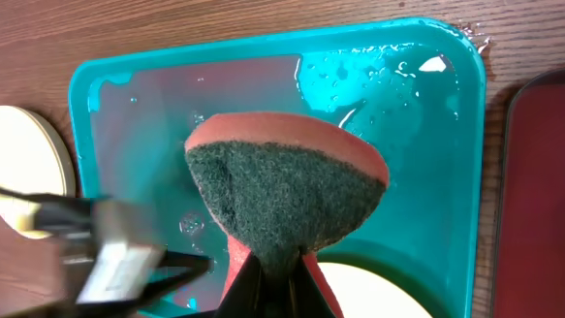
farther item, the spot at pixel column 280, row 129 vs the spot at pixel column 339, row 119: The spot at pixel column 339, row 119
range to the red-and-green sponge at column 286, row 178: 8 cm
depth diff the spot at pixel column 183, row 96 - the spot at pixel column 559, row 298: 9 cm
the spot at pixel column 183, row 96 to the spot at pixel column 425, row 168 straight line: 23 cm
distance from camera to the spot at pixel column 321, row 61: 25 cm
